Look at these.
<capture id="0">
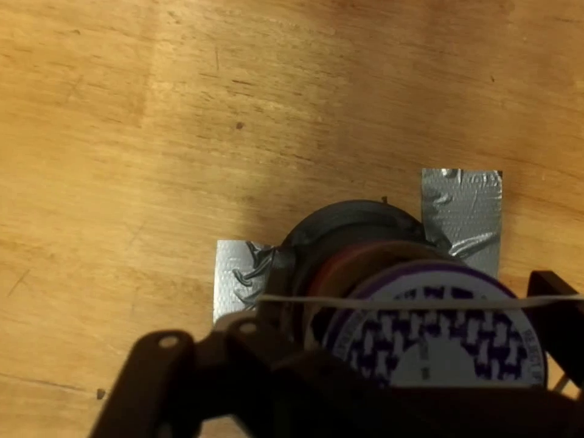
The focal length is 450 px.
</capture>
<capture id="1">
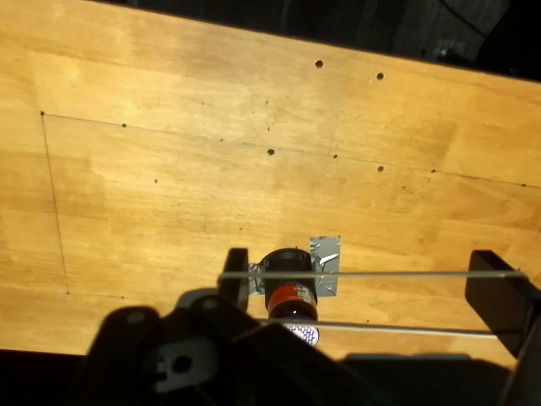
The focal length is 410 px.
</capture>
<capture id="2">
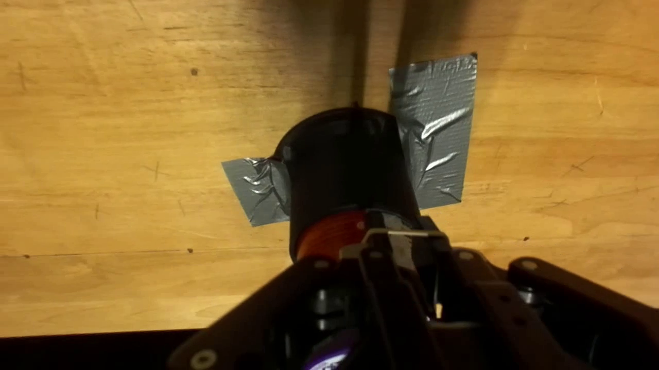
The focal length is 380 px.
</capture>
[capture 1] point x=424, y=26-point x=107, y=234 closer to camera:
point x=107, y=234
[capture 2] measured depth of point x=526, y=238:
33.9 centimeters
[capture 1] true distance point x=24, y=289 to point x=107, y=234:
19.0 centimeters
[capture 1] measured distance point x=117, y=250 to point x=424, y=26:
115.7 centimeters
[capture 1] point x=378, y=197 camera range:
60.8 centimeters
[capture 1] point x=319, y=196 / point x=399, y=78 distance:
19.4 centimeters
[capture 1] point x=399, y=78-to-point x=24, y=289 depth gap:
17.0 centimeters
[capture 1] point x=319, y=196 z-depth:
60.7 centimeters
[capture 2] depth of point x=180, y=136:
23.6 centimeters
